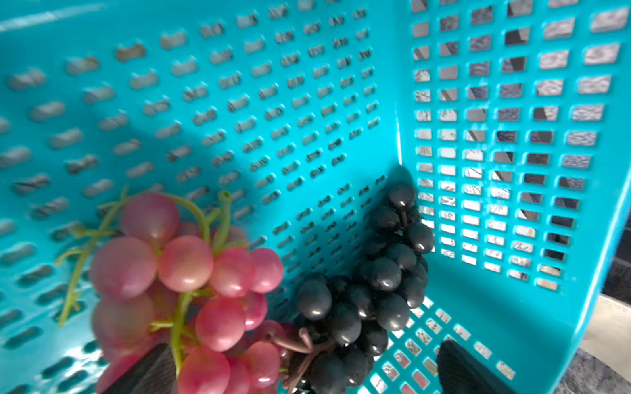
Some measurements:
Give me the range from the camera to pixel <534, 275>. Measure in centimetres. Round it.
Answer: Its depth is about 17cm.
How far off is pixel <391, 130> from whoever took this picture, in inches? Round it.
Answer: It's about 7in away.
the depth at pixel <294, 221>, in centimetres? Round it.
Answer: I'd estimate 15cm.
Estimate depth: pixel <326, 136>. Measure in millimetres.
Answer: Around 149mm.
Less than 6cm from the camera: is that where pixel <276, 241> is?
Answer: No.
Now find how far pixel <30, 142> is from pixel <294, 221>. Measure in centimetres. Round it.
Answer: Roughly 11cm.
